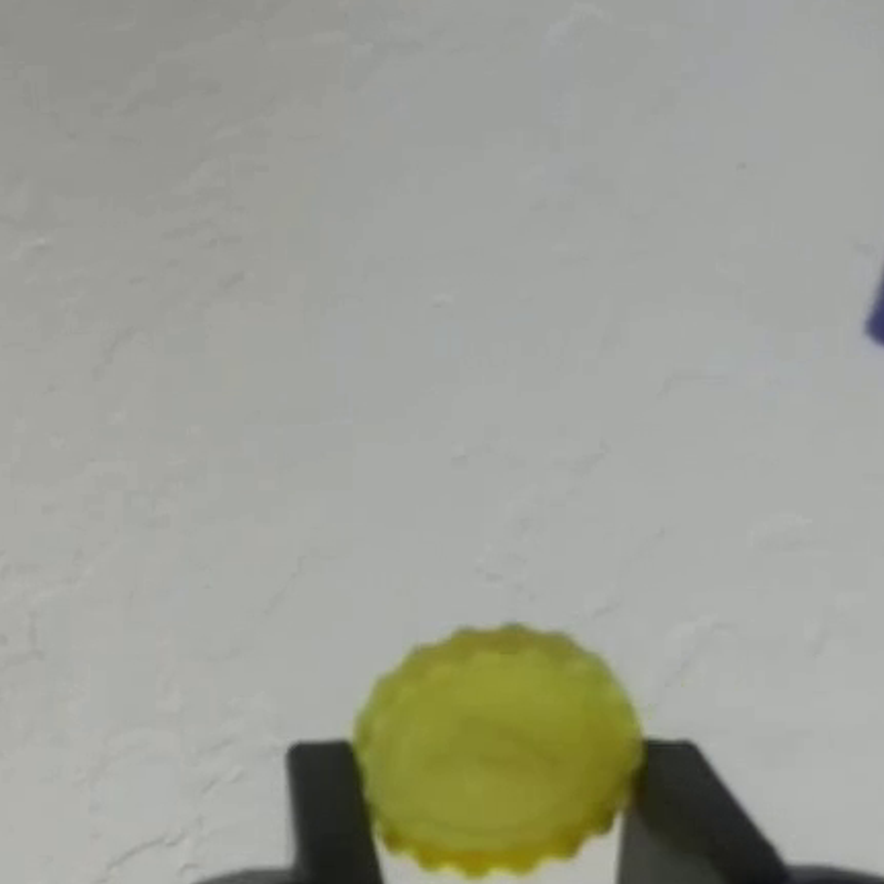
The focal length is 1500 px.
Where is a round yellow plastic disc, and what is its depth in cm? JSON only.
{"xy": [499, 727], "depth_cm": 17.3}
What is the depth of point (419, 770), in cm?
17.4
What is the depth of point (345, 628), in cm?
30.2
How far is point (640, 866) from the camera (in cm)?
16.1
